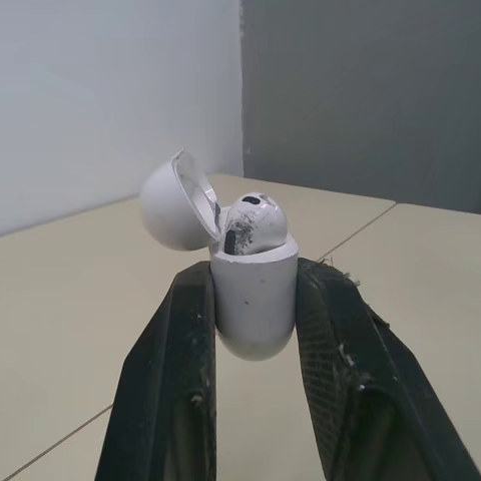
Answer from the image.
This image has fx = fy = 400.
the rounded hinged lid camera distance ... 0.078 meters
the rounded hinged lid_width ... 0.017 meters
